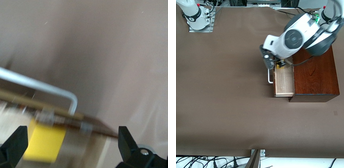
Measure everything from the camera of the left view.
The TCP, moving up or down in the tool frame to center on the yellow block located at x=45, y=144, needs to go 6.0 centimetres down.
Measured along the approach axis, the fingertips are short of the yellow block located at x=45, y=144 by 8.0 centimetres.
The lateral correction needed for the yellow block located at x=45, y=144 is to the left.
